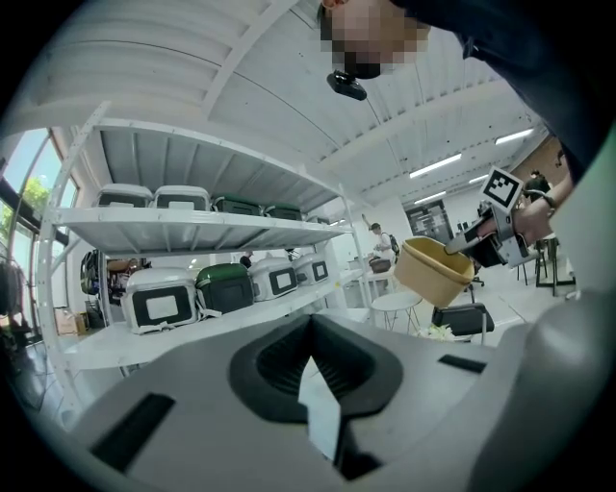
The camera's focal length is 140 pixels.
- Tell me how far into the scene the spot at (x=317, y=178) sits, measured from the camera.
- approximately 233.1 cm
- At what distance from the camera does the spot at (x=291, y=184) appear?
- approximately 112.3 cm
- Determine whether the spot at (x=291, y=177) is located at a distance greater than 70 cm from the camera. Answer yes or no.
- yes
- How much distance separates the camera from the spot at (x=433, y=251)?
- approximately 25.4 cm
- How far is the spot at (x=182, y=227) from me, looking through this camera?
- approximately 50.2 cm
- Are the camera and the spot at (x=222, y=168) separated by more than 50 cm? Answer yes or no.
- yes
